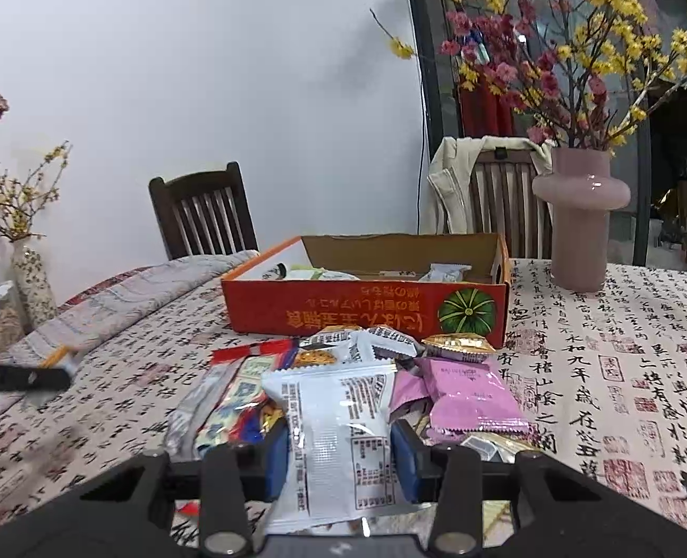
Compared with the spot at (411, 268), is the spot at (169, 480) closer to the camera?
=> yes
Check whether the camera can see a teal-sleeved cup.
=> no
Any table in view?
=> yes
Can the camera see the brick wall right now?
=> no
